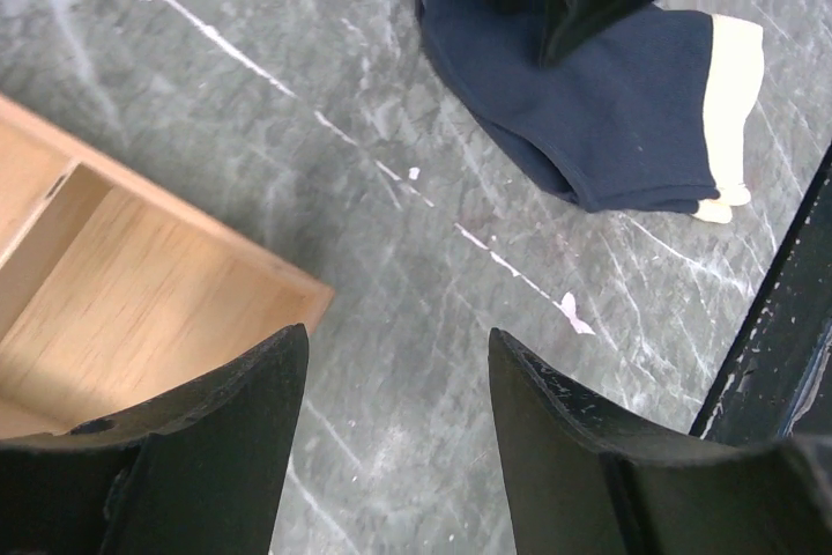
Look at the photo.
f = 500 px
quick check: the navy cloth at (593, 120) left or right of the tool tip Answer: right
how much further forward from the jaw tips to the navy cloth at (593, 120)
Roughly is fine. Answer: about 0.19 meters
